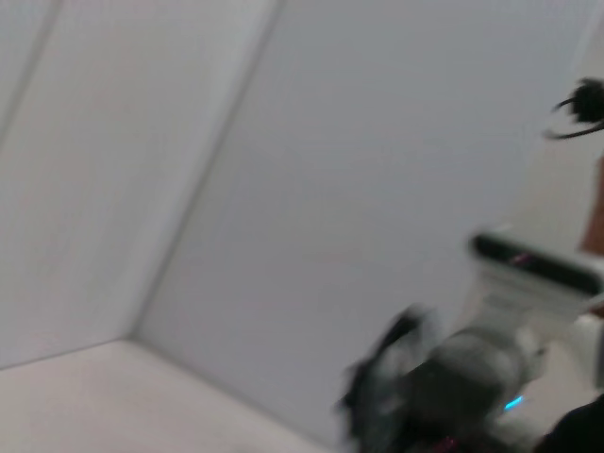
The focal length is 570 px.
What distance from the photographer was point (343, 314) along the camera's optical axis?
745mm

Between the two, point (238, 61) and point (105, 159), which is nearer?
point (105, 159)

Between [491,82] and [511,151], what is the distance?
0.087 metres

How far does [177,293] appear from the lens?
80.0cm

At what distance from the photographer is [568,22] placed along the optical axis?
0.684 m

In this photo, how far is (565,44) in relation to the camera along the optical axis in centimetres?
68.4

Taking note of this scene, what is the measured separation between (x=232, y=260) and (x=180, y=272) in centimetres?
7.7

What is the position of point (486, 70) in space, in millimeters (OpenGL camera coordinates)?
(231, 193, -704)

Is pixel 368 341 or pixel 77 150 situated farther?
pixel 368 341

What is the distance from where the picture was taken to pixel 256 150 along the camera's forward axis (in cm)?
77.6

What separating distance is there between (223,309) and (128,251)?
156mm

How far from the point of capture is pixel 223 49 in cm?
70.4

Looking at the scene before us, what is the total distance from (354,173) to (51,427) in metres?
0.448

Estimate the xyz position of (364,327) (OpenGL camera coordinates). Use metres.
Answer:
(0.089, -0.126, -0.738)

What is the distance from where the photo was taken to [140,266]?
29.47 inches

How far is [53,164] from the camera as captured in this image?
50.5 centimetres

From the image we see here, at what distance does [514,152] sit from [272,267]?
336mm

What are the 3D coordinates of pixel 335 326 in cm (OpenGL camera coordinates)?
(5.2, -12.7, -74.8)

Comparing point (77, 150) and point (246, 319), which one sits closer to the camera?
point (77, 150)

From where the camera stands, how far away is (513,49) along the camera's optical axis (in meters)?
0.697

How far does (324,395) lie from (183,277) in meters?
0.248
